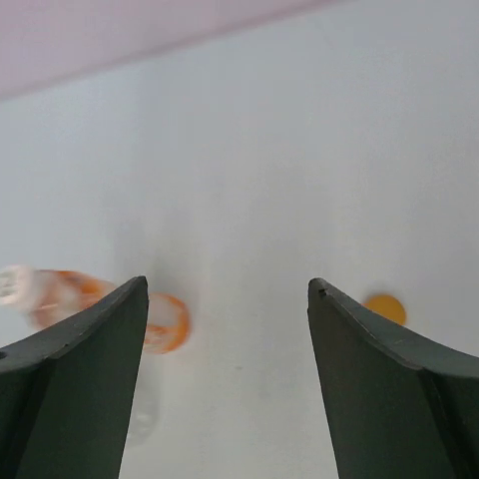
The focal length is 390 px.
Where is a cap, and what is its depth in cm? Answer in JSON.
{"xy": [16, 288], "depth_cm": 26.4}
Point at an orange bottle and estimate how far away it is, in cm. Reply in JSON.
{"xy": [49, 294], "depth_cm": 27.6}
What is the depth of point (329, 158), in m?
0.445
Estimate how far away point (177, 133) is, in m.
0.544
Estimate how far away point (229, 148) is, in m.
0.502
